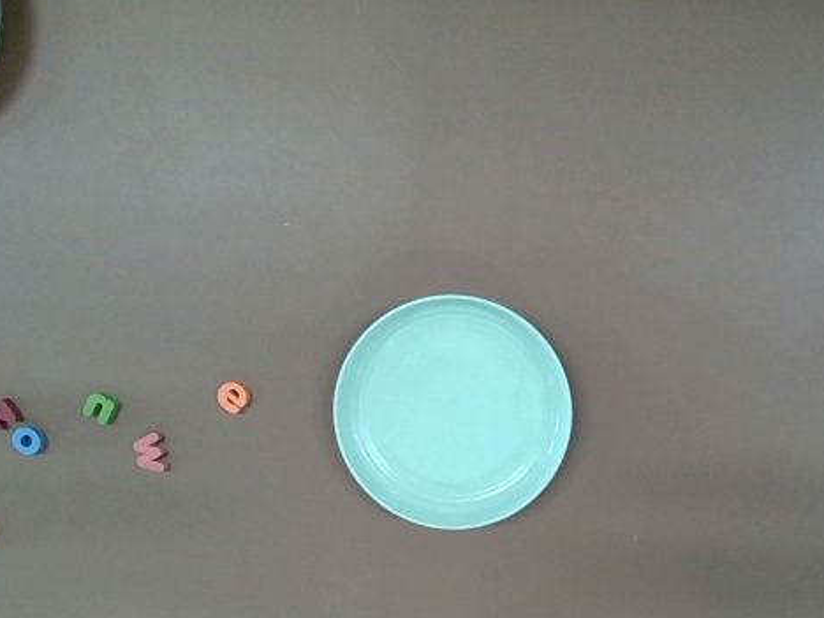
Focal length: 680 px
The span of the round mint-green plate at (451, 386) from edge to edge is 19.7 cm.
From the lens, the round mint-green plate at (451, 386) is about 58.2 cm away.
